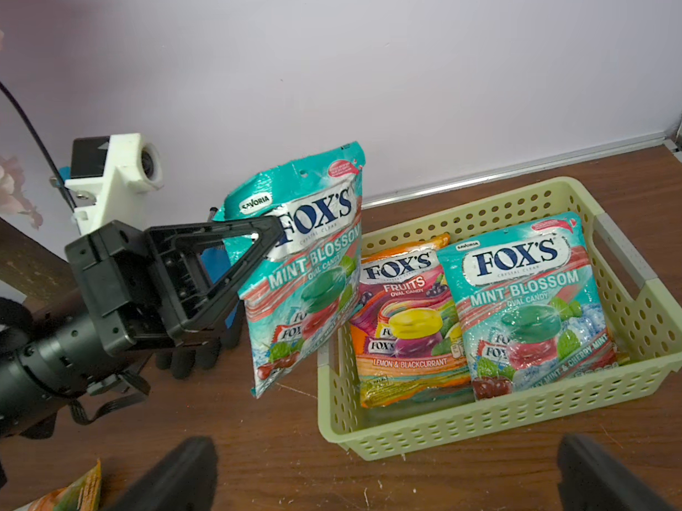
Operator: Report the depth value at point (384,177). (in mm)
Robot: 577 millimeters
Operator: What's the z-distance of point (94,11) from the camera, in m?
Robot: 0.454 meters
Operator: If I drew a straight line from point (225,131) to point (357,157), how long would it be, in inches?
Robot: 12.1 inches
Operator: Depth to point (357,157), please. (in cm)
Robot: 31.2 centimeters
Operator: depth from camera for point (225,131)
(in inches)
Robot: 21.5 inches
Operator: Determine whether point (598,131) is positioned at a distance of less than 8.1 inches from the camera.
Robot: no
